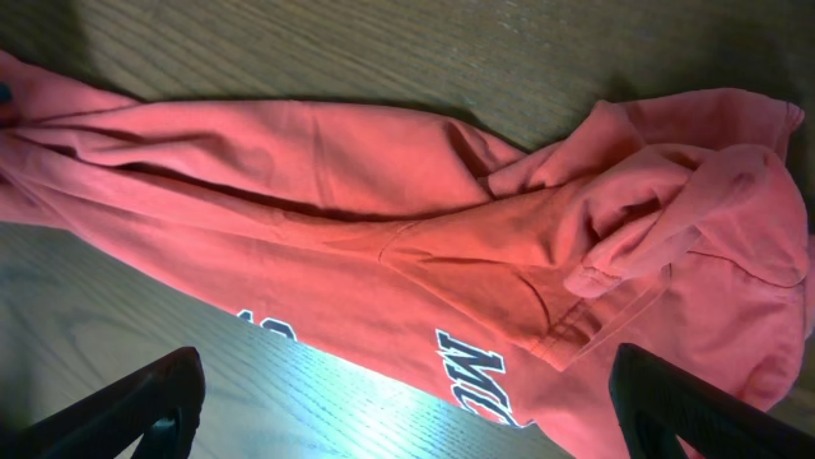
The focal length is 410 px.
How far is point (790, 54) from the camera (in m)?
0.21
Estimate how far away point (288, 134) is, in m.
0.28
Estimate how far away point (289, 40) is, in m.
0.28
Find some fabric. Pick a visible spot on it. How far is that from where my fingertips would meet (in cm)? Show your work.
Where the fingertips would meet: at (403, 379), depth ≈ 9.5 cm
Fabric: at (462, 260), depth ≈ 25.0 cm
Forward = object depth − fingertip depth = 25.0 − 9.5 = 15.5 cm
Right of the fingertips ≈ 3.6 cm
Down from the fingertips ≈ -1.5 cm
Total distance = √(forward² + right² + down²) = √(15.5² + 3.6² + (-1.5)²) = 16.0 cm
